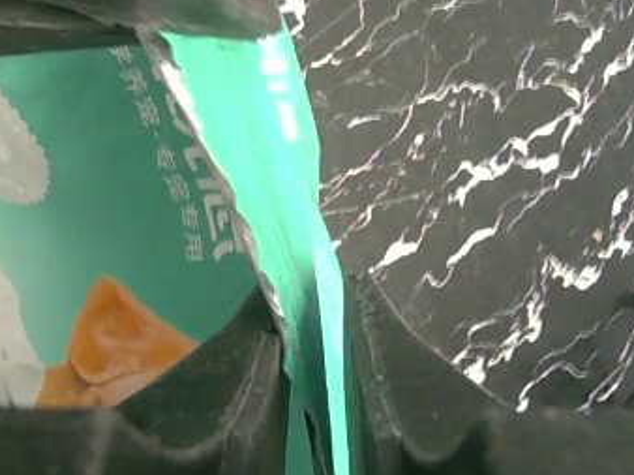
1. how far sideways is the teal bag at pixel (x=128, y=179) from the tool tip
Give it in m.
0.049 m left
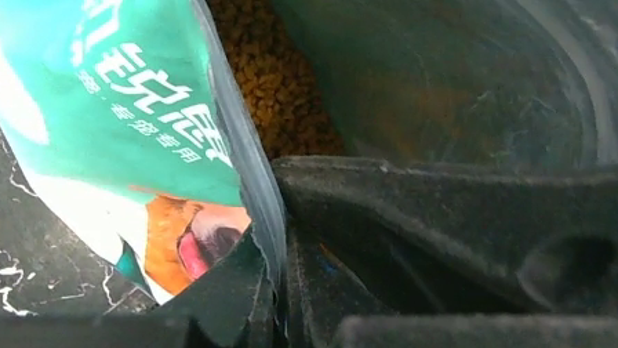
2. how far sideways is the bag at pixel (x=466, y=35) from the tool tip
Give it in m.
0.047 m right
